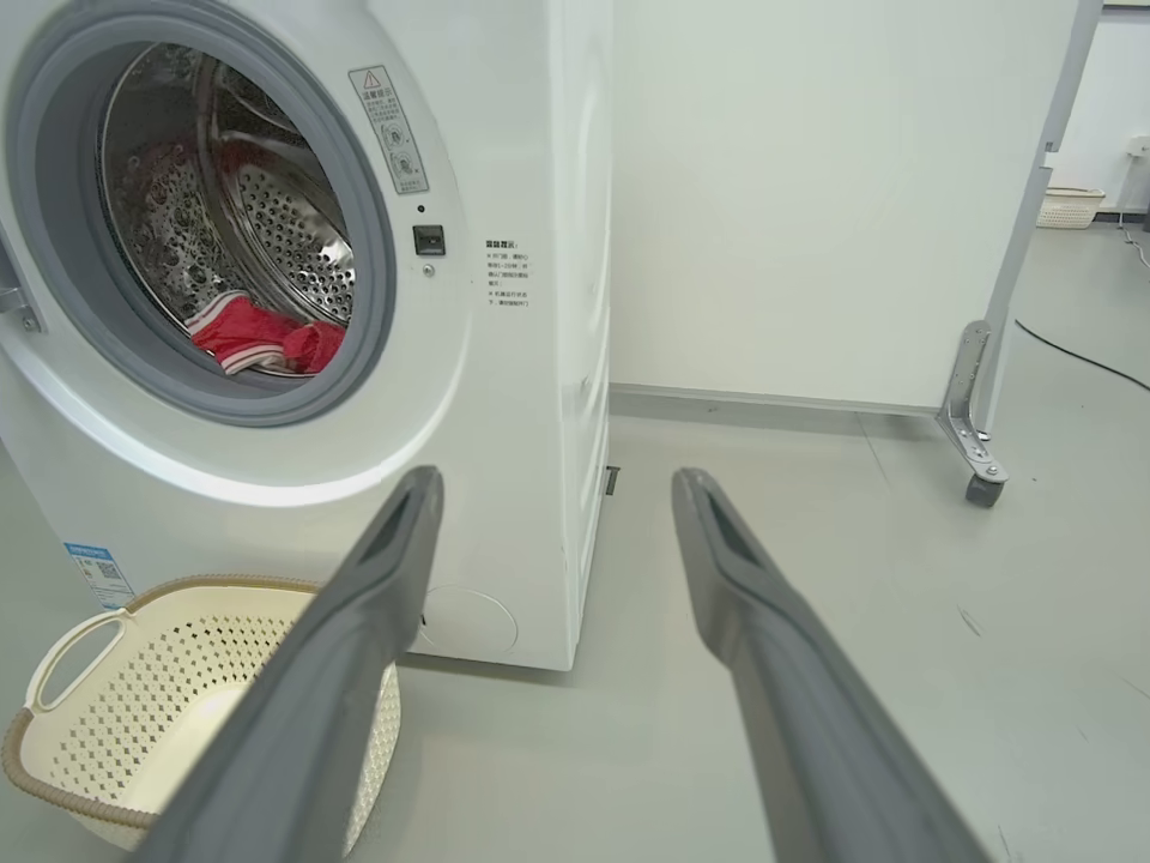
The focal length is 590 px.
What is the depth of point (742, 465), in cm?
98.3
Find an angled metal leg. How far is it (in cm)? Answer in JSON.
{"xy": [968, 439], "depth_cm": 90.9}
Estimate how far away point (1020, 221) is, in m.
0.783
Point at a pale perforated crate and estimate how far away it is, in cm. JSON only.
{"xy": [106, 744], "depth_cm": 51.3}
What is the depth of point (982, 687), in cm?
60.7
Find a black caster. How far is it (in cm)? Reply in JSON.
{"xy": [984, 493], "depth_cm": 84.7}
